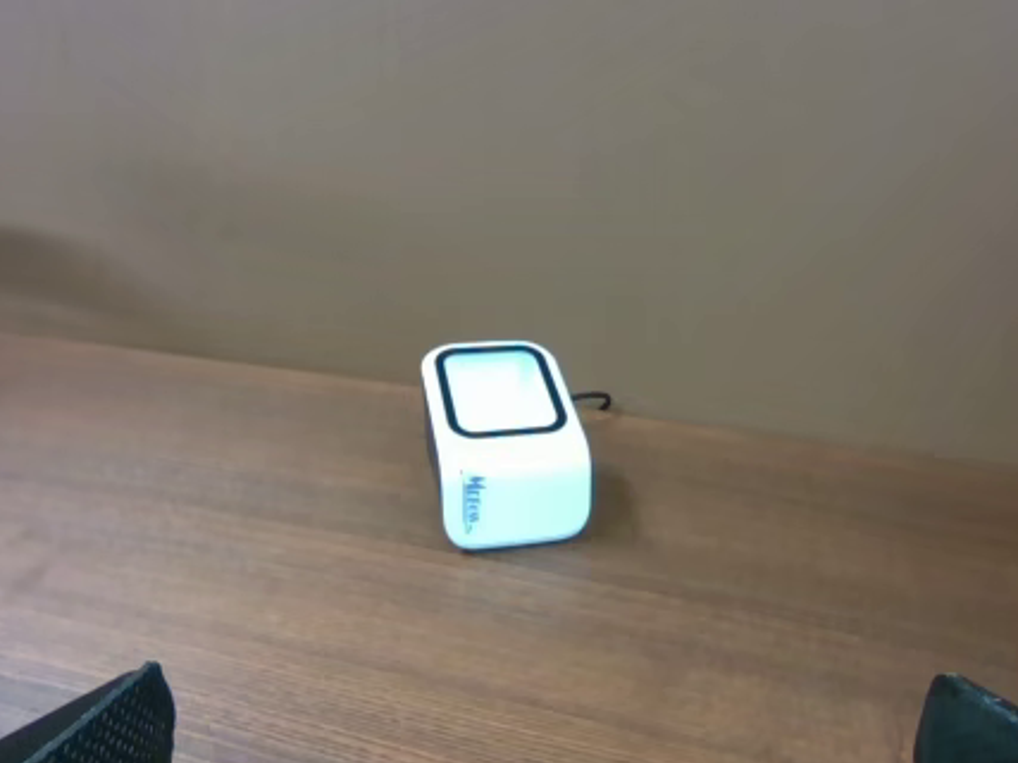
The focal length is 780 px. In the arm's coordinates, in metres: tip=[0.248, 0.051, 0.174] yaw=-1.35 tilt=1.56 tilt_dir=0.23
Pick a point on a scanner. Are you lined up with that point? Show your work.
Scanner: pixel (501, 447)
Where the gripper would land if lowered straight down: below the image
Offset right in the image ~ -0.023 m
Offset up in the image ~ 0.328 m
Image right, in the arm's axes = (cos(yaw), sin(yaw)) = (cos(-1.35), sin(-1.35)) = (0.219, -0.976)
Image up, in the arm's axes = (-sin(yaw), cos(yaw)) = (0.976, 0.219)
Move = offset right * image right + offset up * image up = -0.023 * (0.219, -0.976) + 0.328 * (0.976, 0.219) = (0.315, 0.094) m
Target = tip + move = (0.248, 0.051) + (0.315, 0.094) = (0.563, 0.145) m
Length of the move = sqrt(0.315**2 + 0.094**2) = 0.329 m
Lined up (within 0.02 m)? 0.329 >= 0.02, so no
